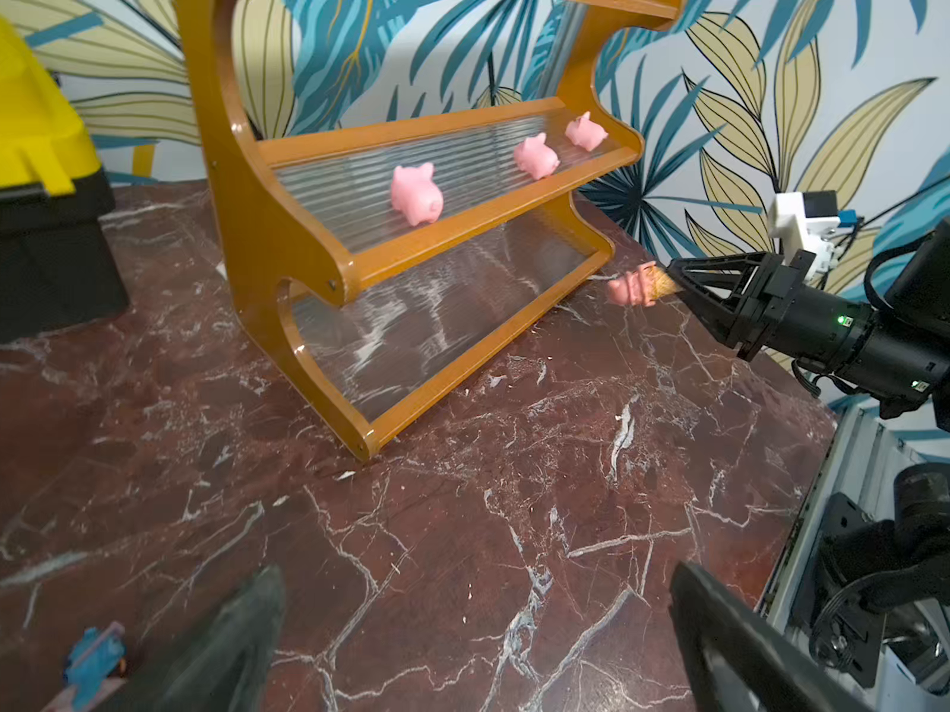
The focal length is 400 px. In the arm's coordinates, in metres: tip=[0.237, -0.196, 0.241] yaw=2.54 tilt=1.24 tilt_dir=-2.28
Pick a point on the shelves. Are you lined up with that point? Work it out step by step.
Shelves: at (252, 210)
Spot straight below the gripper: (368, 688)
Gap right in the image ≈ -0.132 m
Gap up in the image ≈ 0.214 m
Image right, in the arm's axes = (cos(yaw), sin(yaw)) = (cos(2.54), sin(2.54)) = (-0.824, 0.566)
Image up, in the arm's axes = (-sin(yaw), cos(yaw)) = (-0.566, -0.824)
Move = gap right × image right + gap up × image up = -0.132 × (-0.824, 0.566) + 0.214 × (-0.566, -0.824) = (-0.012, -0.251) m
Goal = tip + move = (0.237, -0.196) + (-0.012, -0.251) = (0.225, -0.447) m
Distance to move = √((-0.012)² + (-0.251)²) = 0.251 m
Lined up (within 0.02 m)? 0.251 ≥ 0.02, so no
